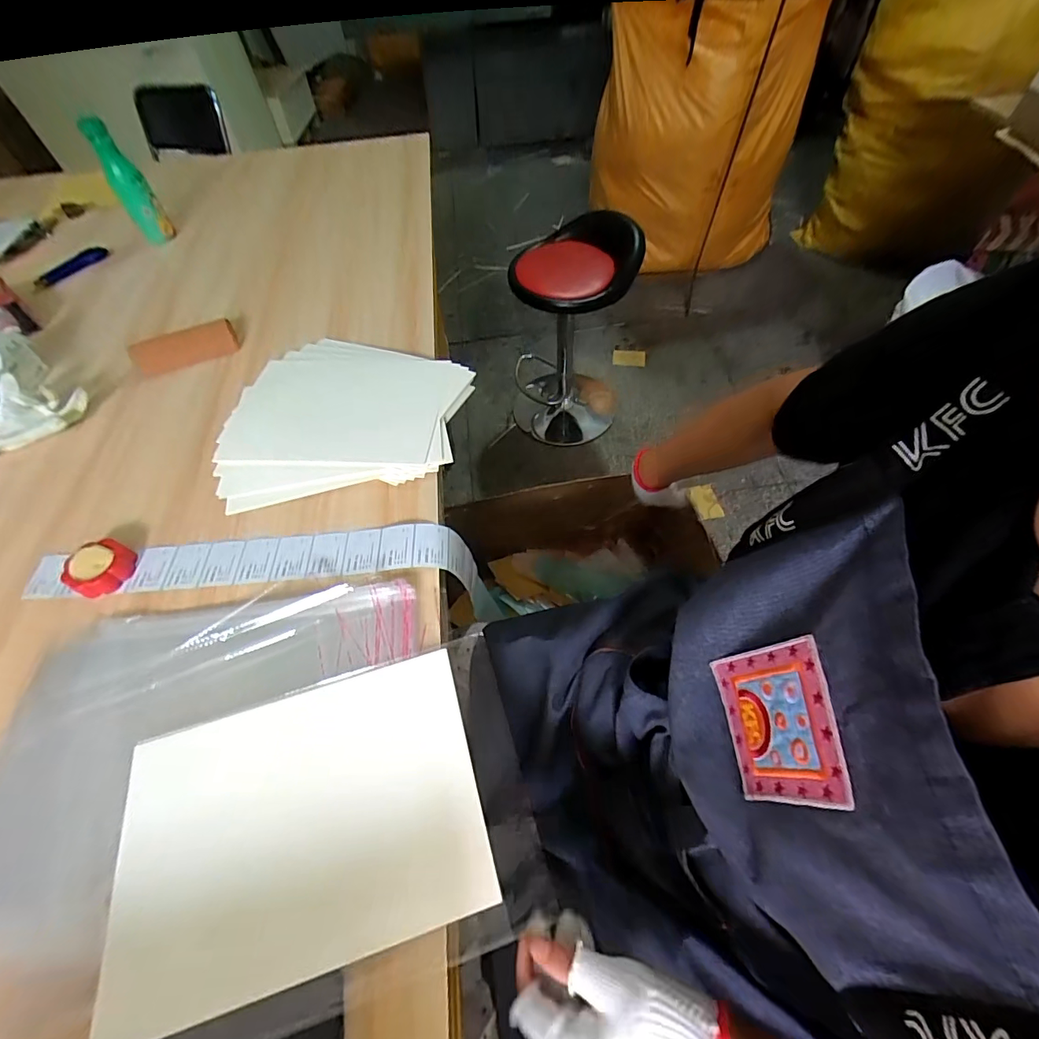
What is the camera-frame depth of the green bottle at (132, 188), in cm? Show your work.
Edges: (84, 116), (166, 242)
True size across the line of sight ≈ 29.9 cm
Apparent size = √((166 - 84)² + (242 - 116)²) = 150 px
Focal length ≈ 470 px
Depth = focal length × true size / apparent size = 470 × 29.9 / 150 = 93.7 cm
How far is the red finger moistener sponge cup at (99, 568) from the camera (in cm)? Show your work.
Edges: (62, 568), (136, 568)
True size across the line of sight ≈ 8.6 cm
Apparent size = 136 - 62 = 74 px
Depth = focal length × true size / apparent size = 470 × 8.6 / 74 = 54.6 cm
